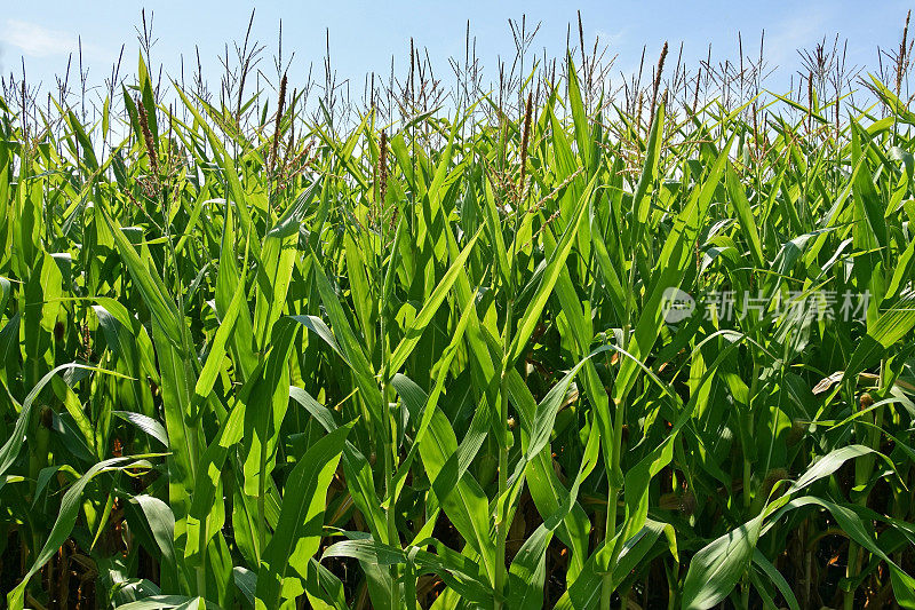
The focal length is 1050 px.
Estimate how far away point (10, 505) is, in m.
3.090
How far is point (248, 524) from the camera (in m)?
2.582
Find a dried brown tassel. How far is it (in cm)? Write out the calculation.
Location: (525, 144)
Endpoints: (519, 200), (530, 92)
Apparent size = √((530 - 519)² + (200 - 92)²) = 109 px
Physical size ≈ 27.0 cm
Depth = focal length · physical size / apparent size = 1050 · 27.0 / 109 = 260.1 cm
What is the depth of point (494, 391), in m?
2.504
